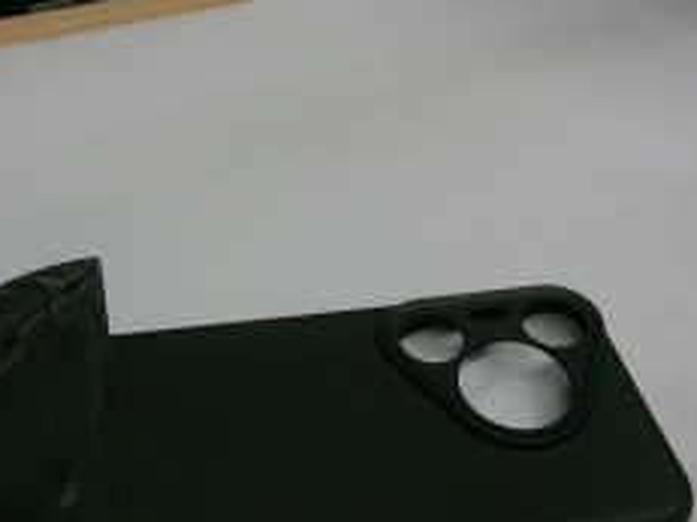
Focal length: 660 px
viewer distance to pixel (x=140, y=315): 8 in
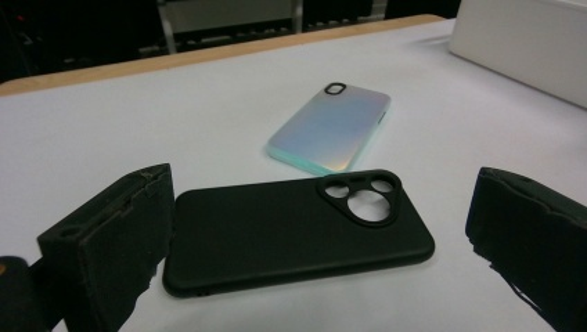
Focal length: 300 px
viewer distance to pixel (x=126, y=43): 58 in
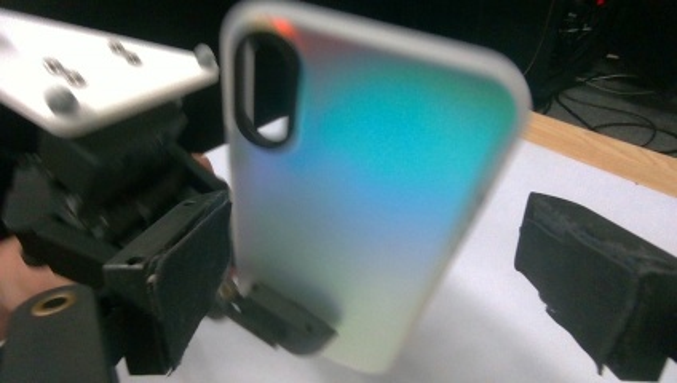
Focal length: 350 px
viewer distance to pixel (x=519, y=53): 53 in
